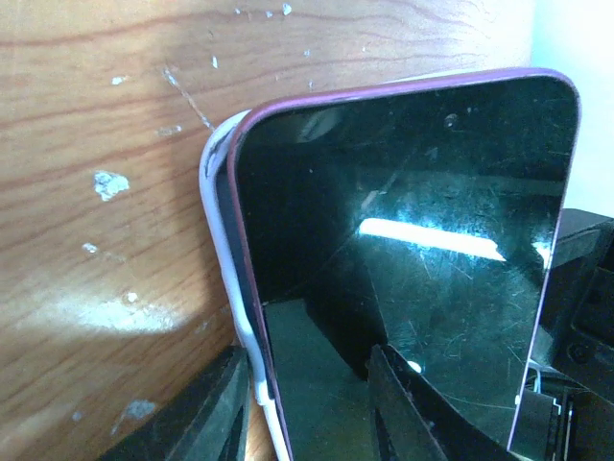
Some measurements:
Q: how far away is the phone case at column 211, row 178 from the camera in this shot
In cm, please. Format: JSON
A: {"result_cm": 7.8}
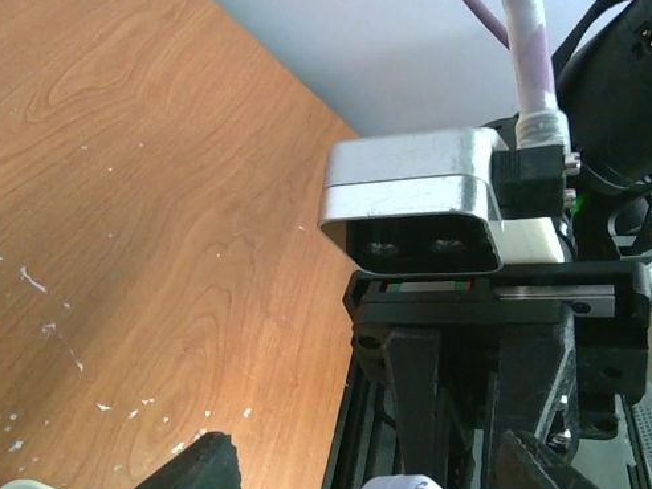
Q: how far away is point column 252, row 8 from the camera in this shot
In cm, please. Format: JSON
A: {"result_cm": 66.2}
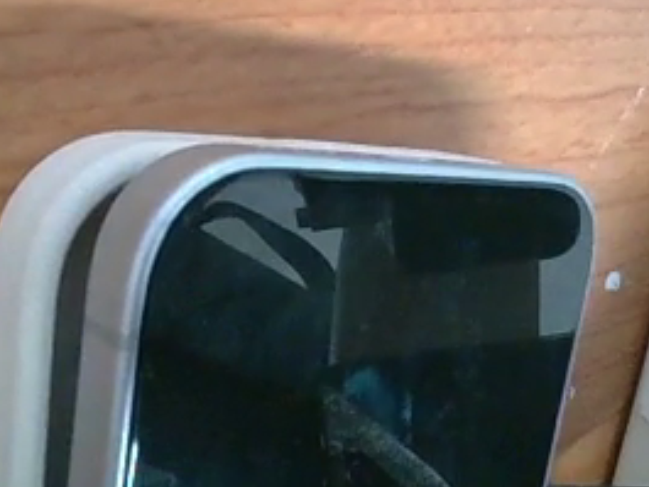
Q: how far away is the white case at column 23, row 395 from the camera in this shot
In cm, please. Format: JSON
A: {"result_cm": 8.7}
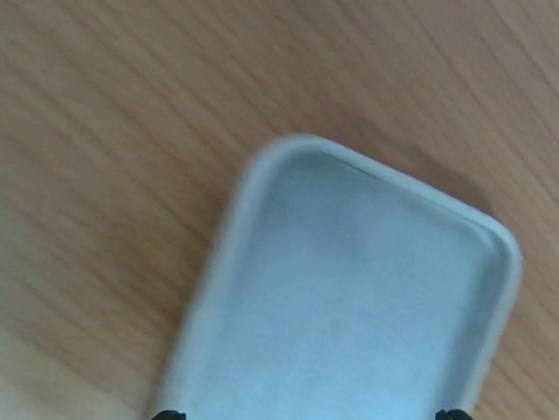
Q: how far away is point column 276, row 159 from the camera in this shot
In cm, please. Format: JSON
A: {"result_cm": 12.5}
